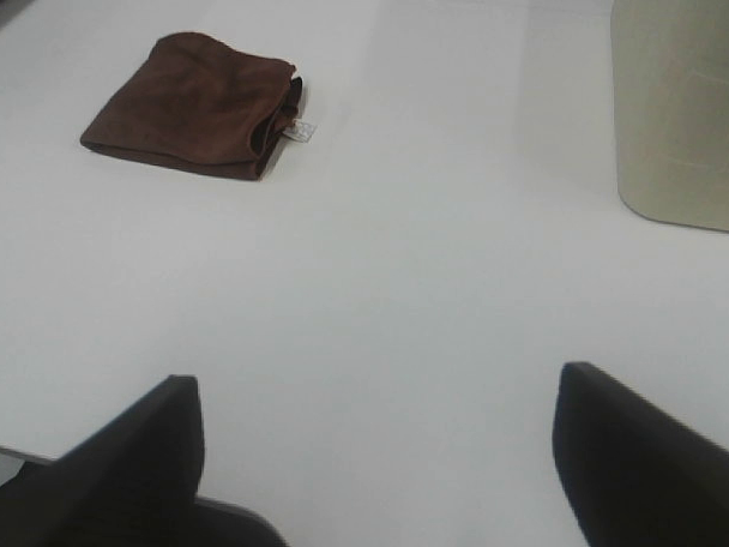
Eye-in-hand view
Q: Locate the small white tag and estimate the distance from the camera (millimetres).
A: 301,131, 522 millimetres
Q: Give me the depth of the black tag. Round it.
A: I don't see a black tag.
